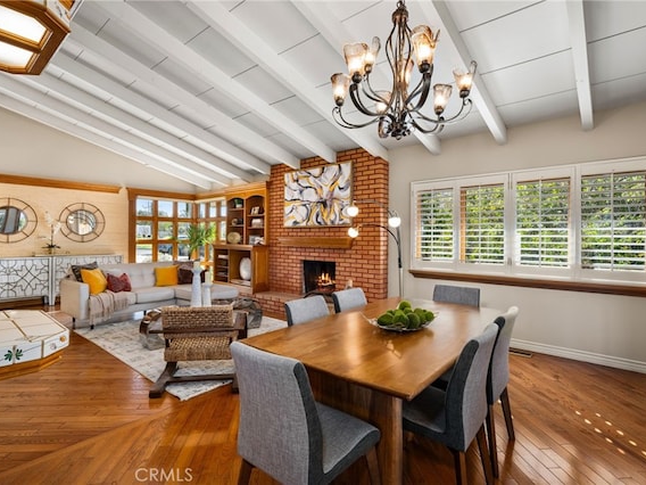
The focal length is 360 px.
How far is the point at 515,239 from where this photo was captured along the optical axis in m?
4.00

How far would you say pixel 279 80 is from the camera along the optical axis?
11.0 ft

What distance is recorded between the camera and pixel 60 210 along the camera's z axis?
21.5 feet

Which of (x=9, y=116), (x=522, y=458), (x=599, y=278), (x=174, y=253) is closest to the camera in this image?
(x=522, y=458)

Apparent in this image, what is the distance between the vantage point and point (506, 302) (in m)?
4.09

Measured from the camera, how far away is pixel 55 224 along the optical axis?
644 centimetres

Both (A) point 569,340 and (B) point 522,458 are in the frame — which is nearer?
(B) point 522,458

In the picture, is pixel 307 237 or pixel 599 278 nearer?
pixel 599 278

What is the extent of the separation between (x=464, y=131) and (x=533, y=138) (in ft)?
2.38

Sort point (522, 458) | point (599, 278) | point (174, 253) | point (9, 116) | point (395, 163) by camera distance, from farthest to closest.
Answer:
point (174, 253), point (9, 116), point (395, 163), point (599, 278), point (522, 458)

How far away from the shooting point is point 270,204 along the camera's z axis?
634 centimetres

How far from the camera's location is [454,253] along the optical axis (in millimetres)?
4400

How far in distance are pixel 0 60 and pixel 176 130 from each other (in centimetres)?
405

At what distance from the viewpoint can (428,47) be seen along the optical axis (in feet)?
6.14

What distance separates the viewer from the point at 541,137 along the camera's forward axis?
3847mm

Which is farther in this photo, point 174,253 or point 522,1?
point 174,253

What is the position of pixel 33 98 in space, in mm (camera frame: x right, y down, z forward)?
(-4199, -2085, 5038)

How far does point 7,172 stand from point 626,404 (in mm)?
8769

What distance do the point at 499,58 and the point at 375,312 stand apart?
7.67 ft

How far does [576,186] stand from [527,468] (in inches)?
110

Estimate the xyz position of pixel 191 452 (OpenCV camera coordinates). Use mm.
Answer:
(-787, 1254, 2103)

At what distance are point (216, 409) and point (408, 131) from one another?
7.82 feet

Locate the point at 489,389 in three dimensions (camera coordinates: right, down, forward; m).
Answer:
(0.92, 0.81, 1.99)
